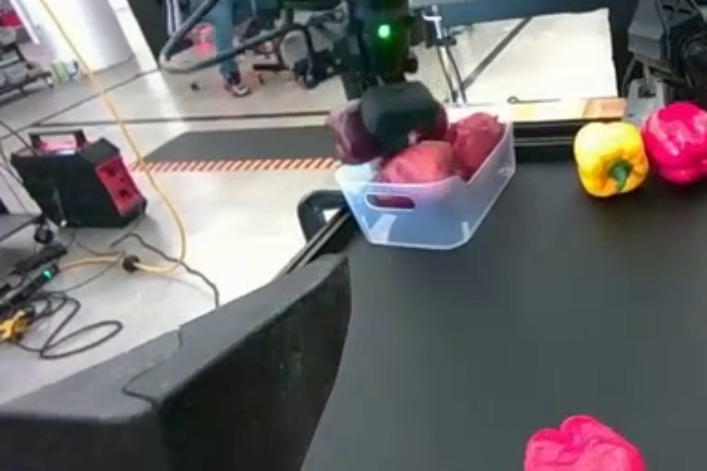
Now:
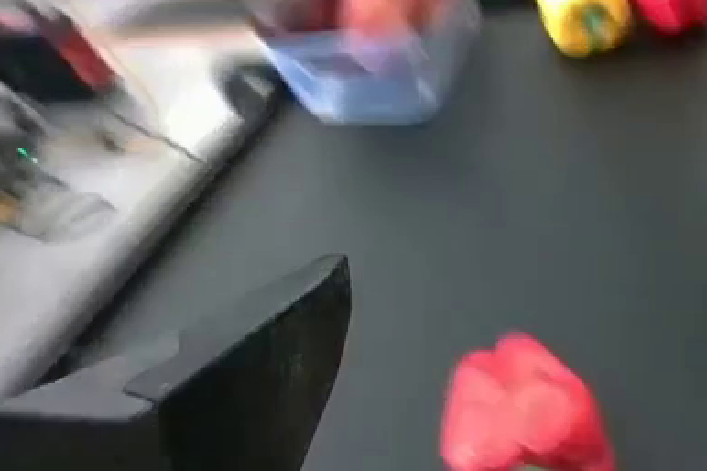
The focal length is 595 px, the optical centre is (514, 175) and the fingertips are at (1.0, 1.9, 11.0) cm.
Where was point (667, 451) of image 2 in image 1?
out of view
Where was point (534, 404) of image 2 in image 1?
[596, 461]
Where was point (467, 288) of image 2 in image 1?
[522, 384]
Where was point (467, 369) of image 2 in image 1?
[539, 441]
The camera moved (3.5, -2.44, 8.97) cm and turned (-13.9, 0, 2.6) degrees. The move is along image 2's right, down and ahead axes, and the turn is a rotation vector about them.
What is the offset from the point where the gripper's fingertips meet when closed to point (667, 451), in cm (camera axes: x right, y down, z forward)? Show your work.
Same point in image 1: out of view, so can't triangulate
Depth ≈ 27.0 cm
Right of the camera = (x - centre x) · depth / focal length = (667 - 514) · 27.0 / 595 = 6.9 cm
Down from the camera = (y - centre y) · depth / focal length = (451 - 175) · 27.0 / 595 = 12.5 cm
Offset = (right, down, depth) - fingertips = (6.9, 12.5, 27.0) - (1.0, 1.9, 11.0) = (5.9, 10.6, 16.0) cm
Between the fingers? no
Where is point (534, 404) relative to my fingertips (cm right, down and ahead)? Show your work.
Same point in image 1: (596, 461)
Lens distortion: small
Without the rotation = (596, 461) rotated by (13.9, 0, -2.6) degrees = (598, 295)
Disparity in y = 295 - 404 = -109 px
Pixels from centre = 295 - 175 = 120 px
Depth = (focal length · move down - pixels from centre · move ahead) / disparity = (595 · (-2.44) - 120 · 8.97) / (-109) = (-1451.8 - 1076.4) / (-109) = -2528.2 / (-109) = 23.2 cm
Right of the camera = (x - centre x) · depth / focal length = (534 - 514) · 23.2 / 595 = 0.8 cm
Down from the camera = (y - centre y) · depth / focal length = (404 - 175) · 23.2 / 595 = 8.9 cm
Offset = (right, down, depth) - fingertips = (0.8, 8.9, 23.2) - (1.0, 1.9, 11.0) = (-0.2, 7.0, 12.2) cm
Between the fingers? no
